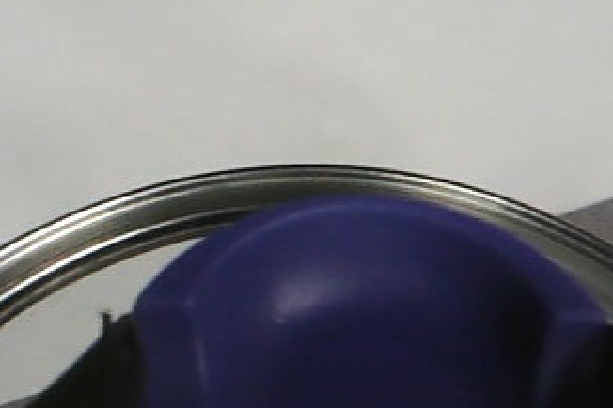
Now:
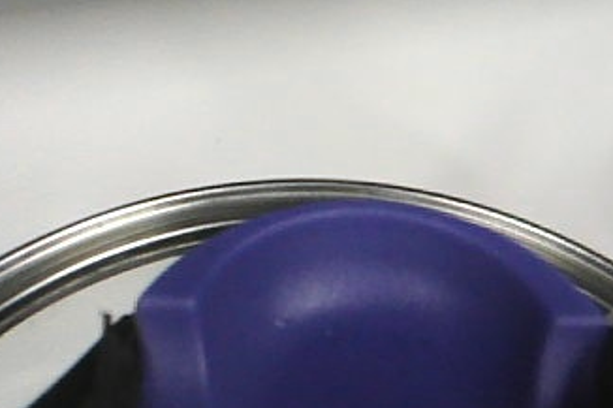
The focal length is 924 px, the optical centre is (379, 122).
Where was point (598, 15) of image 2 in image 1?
out of view
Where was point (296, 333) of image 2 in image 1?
moved
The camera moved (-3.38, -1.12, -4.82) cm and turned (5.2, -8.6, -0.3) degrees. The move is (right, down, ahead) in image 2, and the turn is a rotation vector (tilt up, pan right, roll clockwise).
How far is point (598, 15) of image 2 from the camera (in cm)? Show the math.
Same point in image 1: out of view, so can't triangulate
Depth ≈ 45.9 cm
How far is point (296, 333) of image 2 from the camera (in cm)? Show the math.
Same point in image 1: it moved, so can't triangulate
Depth ≈ 11.3 cm
